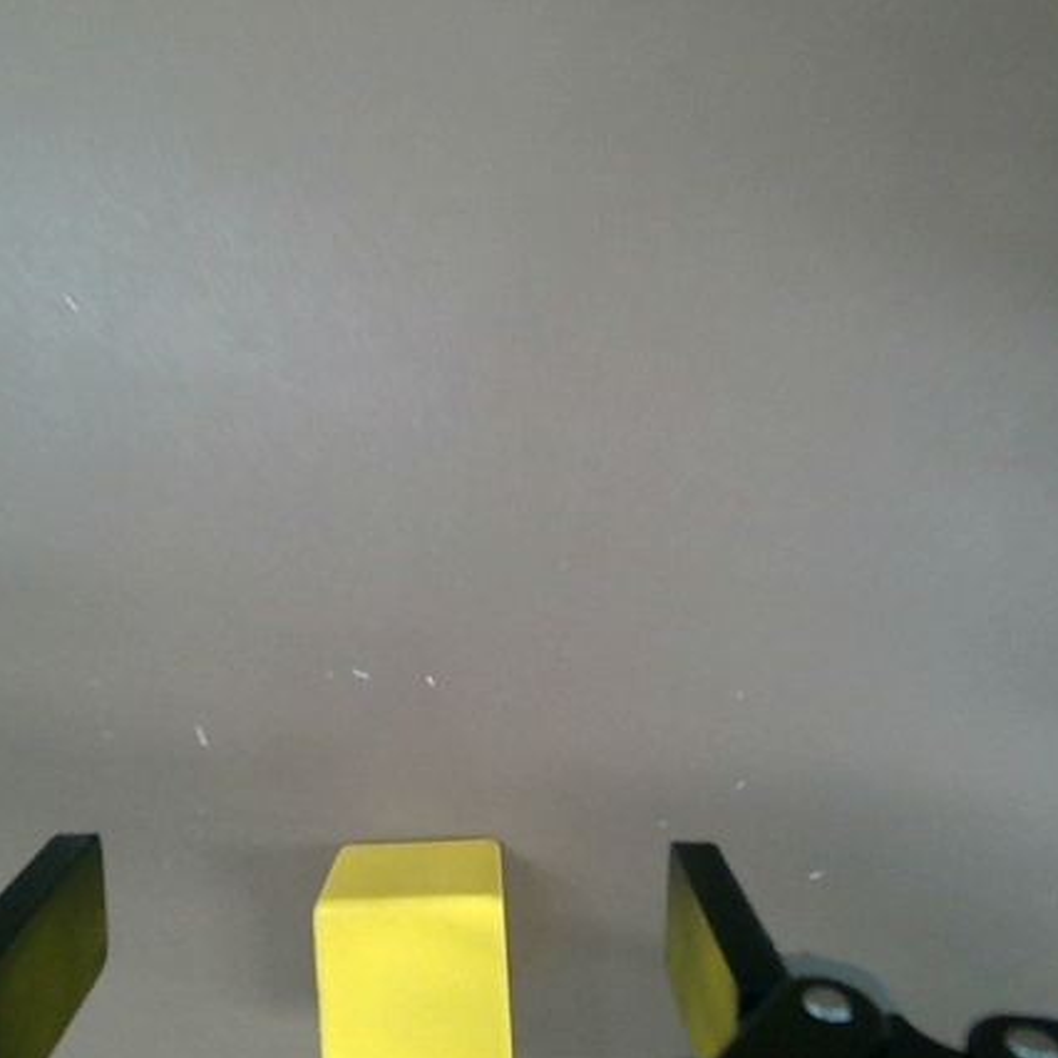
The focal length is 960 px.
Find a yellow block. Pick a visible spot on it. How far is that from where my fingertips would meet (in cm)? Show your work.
Where the fingertips would meet: pixel (395, 865), depth ≈ 16.4 cm
Yellow block: pixel (411, 915), depth ≈ 24.8 cm
Ahead = object depth - fingertip depth = 24.8 - 16.4 = 8.4 cm
Right of the fingertips ≈ -0.1 cm
Down from the fingertips ≈ 4.4 cm
Distance = √(ahead² + right² + down²) = √(8.4² + (-0.1)² + 4.4²) = 9.5 cm
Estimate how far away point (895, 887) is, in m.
0.286
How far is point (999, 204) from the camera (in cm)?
29.0
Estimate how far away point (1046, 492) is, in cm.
28.7
